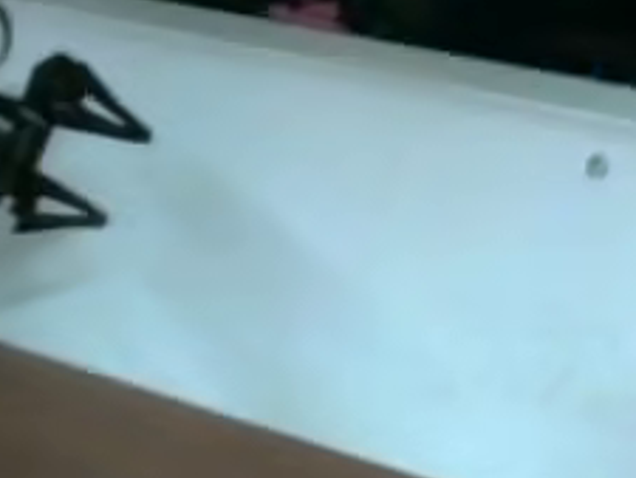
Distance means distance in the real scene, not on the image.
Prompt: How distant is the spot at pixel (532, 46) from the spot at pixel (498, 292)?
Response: My estimate is 218mm.

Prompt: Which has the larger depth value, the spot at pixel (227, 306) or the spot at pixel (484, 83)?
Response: the spot at pixel (227, 306)

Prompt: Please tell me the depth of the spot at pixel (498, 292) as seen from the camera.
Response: The depth is 817mm.

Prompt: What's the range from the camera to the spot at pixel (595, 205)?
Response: Depth: 773mm.

